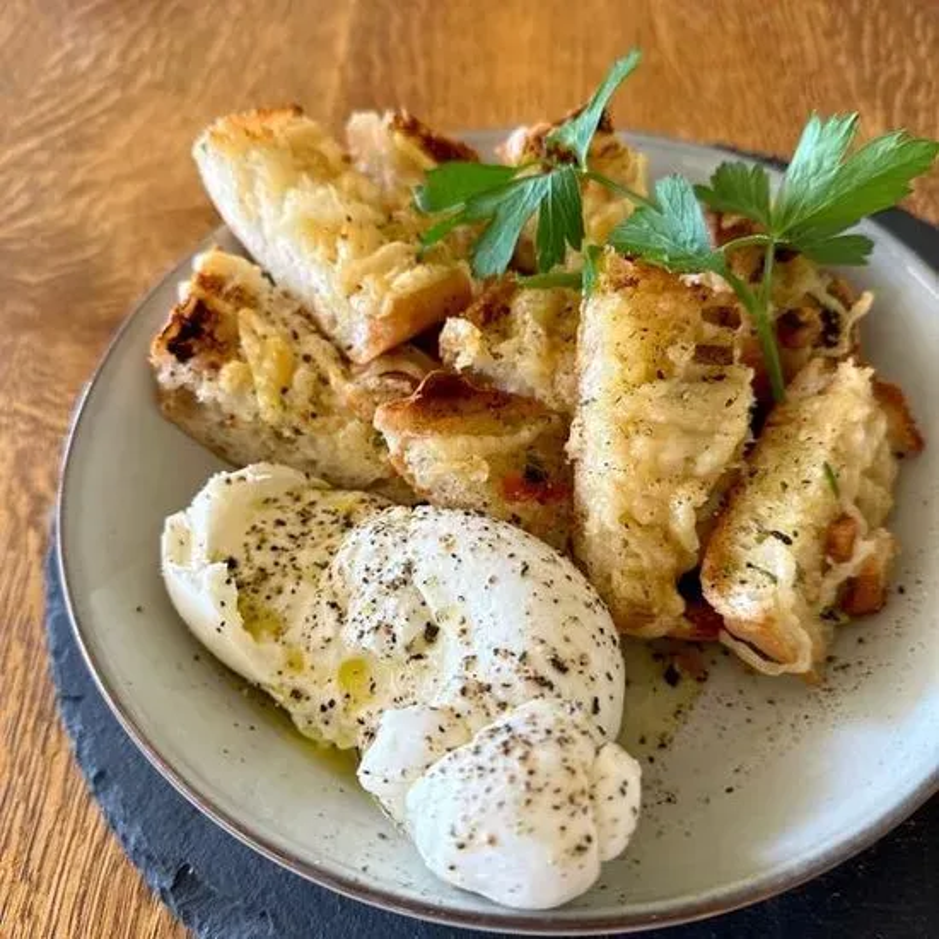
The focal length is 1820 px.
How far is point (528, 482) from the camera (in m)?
0.429
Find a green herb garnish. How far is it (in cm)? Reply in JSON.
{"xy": [524, 193], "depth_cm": 44.1}
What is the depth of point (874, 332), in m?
0.459
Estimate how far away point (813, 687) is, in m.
0.408
